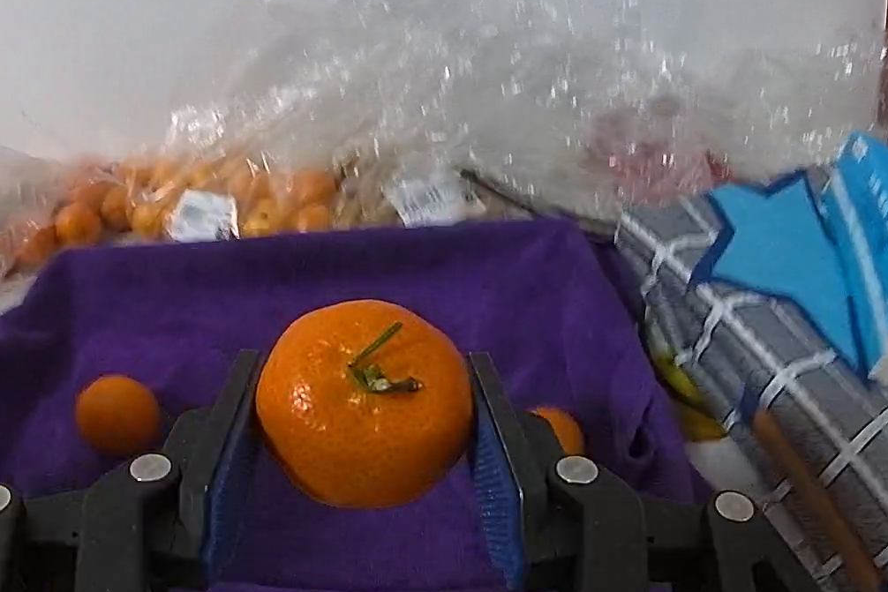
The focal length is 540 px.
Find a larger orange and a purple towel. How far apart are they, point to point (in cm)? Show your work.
Larger orange: pixel (364, 390), depth ≈ 9.3 cm
Purple towel: pixel (316, 581), depth ≈ 17.1 cm
Gap across the image ≈ 10.5 cm
Depth gap = 17.1 - 9.3 = 7.8 cm
Distance = sqrt(gap across the image^2 + depth gap^2) = sqrt(10.5^2 + 7.8^2) = 13.1 cm
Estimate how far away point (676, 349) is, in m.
0.226
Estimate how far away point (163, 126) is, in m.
0.452
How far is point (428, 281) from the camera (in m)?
0.302
